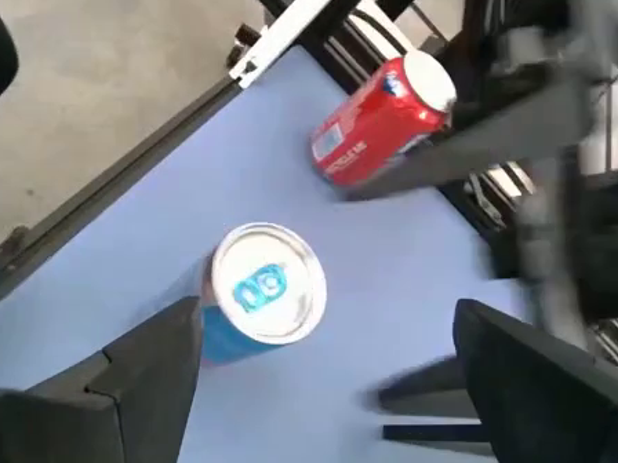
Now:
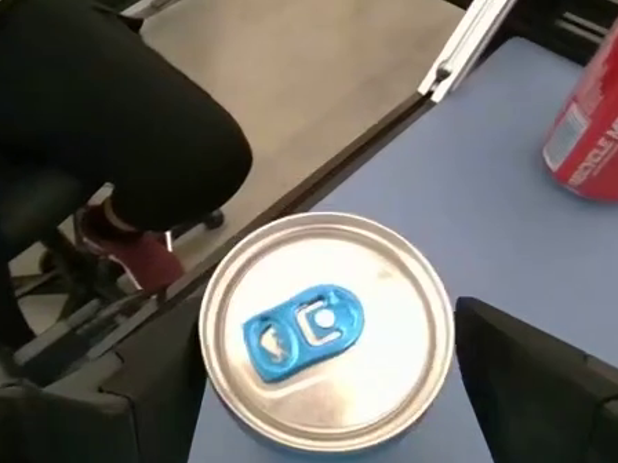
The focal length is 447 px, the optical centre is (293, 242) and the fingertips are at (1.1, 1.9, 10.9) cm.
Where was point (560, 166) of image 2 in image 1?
[322, 159]
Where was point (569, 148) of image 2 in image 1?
[329, 150]
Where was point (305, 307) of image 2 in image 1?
[263, 274]
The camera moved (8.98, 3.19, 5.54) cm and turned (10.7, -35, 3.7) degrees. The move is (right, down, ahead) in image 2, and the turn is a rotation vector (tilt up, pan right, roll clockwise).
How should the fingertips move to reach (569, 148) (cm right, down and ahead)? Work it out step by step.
Match in image 1: (329, 150)
Lens distortion: small
Without the rotation = (329, 150) rotated by (-10.7, 35, -3.7) degrees = (652, 211)
Shift in x = 652 - 569 = 83 px
Pixels from centre = 652 - 293 = 359 px
Depth = (focal length · move right - pixels from centre · move ahead) / shift = (447 · 8.98 - 359 · 5.54) / 83 = (4014.06 - 1988.86) / 83 = 2025.2 / 83 = 24.4 cm
Right of the camera ≈ 15.3 cm
Down from the camera ≈ -5.2 cm
Offset = (right, down, depth) - fingertips = (15.3, -5.2, 24.4) - (1.1, 1.9, 10.9) = (14.2, -7.1, 13.5) cm
Is that point where the fingertips would close? no
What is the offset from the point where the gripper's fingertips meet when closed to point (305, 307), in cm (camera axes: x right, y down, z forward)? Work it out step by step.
Match in image 1: (263, 274)
Lens distortion: small
Without the rotation = (263, 274) rotated by (-10.7, 35, -3.7) degrees = (575, 368)
Shift in x = 575 - 305 = 270 px
Pixels from centre = 575 - 293 = 282 px
Depth = (focal length · move right - pixels from centre · move ahead) / shift = (447 · 8.98 - 282 · 5.54) / 270 = (4014.06 - 1562.28) / 270 = 2451.78 / 270 = 9.1 cm
Right of the camera = (x - centre x) · depth / focal length = (305 - 293) · 9.1 / 447 = 0.2 cm
Down from the camera = (y - centre y) · depth / focal length = (307 - 242) · 9.1 / 447 = 1.3 cm
Offset = (right, down, depth) - fingertips = (0.2, 1.3, 9.1) - (1.1, 1.9, 10.9) = (-0.9, -0.6, -1.8) cm
Is that point where the fingertips would close? maybe
